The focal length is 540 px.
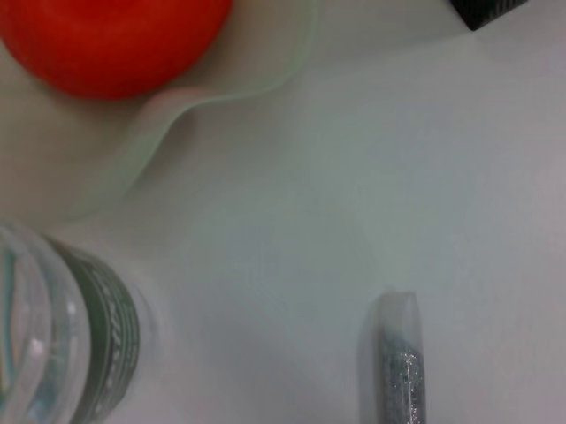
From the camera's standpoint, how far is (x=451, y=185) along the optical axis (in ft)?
0.68

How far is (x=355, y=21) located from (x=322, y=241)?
0.09 metres

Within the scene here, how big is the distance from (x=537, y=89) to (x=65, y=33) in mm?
177

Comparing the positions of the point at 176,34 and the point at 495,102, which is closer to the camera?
the point at 176,34

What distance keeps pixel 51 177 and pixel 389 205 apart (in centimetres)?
12.6

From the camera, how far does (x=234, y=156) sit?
0.21m

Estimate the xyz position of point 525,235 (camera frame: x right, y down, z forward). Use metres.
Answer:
(0.094, 0.008, 0.206)

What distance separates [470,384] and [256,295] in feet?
0.27

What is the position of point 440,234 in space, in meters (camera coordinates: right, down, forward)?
(0.062, 0.008, 0.204)

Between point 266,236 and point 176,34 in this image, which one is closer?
point 176,34

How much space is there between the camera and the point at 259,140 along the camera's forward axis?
208 millimetres

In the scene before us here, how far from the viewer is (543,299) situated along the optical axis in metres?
0.20

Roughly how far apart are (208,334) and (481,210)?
0.11 m

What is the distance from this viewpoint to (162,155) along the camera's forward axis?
8.07 inches

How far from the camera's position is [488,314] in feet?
0.65

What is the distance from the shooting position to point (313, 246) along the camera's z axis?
201 mm

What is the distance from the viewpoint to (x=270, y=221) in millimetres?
202

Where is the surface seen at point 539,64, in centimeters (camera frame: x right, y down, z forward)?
(10.6, -6.1, 22.0)

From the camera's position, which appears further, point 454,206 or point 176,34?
point 454,206

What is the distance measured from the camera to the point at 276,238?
201 mm

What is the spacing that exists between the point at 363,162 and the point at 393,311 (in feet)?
0.19
